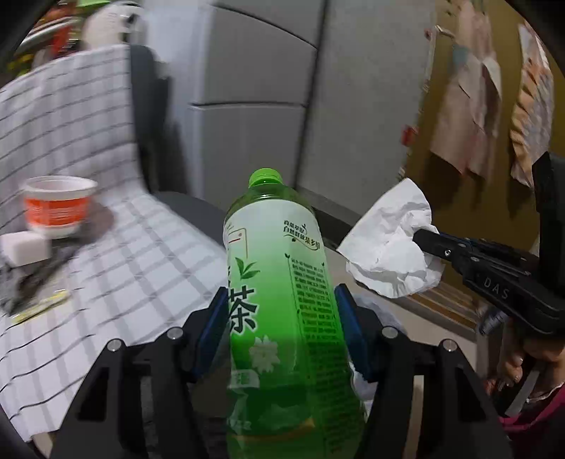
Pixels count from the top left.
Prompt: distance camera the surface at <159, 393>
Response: I'd say 4.4 cm.

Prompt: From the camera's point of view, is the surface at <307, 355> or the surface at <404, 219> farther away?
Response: My answer is the surface at <404, 219>.

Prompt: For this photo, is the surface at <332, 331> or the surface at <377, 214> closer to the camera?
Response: Looks like the surface at <332, 331>.

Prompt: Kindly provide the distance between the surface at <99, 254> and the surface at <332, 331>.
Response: About 30.4 cm.

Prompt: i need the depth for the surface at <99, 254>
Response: Its depth is about 22.1 cm.

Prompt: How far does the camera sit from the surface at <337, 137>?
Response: Estimated at 82.8 cm.

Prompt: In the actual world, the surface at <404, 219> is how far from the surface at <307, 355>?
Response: Around 14.9 cm, point to point.

